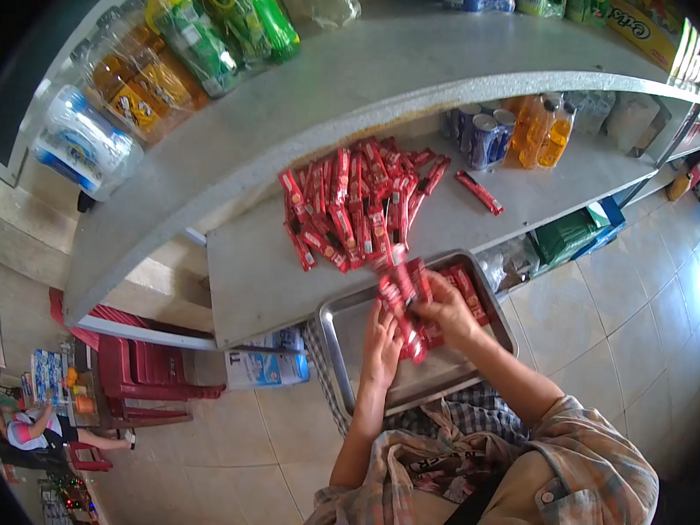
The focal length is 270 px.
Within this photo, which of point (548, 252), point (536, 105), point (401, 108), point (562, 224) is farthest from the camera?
point (548, 252)

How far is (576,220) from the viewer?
24.41 inches

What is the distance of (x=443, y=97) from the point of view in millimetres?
169

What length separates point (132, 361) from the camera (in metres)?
0.685

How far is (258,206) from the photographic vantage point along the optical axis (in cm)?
69.5

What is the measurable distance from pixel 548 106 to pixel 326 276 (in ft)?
1.997

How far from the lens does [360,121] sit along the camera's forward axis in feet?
0.582

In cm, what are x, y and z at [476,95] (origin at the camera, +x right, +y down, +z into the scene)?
(9.9, -13.7, 16.8)

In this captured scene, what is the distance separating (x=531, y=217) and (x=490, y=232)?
0.375 ft

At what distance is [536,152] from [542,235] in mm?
399

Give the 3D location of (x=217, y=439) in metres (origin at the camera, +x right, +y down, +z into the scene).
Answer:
(-0.700, 0.884, 1.032)

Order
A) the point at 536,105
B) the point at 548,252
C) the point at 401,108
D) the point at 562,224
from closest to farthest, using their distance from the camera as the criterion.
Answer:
1. the point at 401,108
2. the point at 536,105
3. the point at 562,224
4. the point at 548,252

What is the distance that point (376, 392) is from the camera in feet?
1.285

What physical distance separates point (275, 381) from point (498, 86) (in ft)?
3.226

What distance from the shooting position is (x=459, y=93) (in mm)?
166

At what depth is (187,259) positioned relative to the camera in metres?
0.876

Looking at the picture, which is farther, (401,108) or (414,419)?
(414,419)

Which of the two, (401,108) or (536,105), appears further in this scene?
(536,105)

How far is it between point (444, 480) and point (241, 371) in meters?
0.873

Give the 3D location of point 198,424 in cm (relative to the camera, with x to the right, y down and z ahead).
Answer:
(-84.6, 85.2, 109.2)

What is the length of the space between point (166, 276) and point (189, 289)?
166 millimetres

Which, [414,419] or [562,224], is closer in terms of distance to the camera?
[414,419]

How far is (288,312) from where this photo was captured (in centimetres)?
58.1
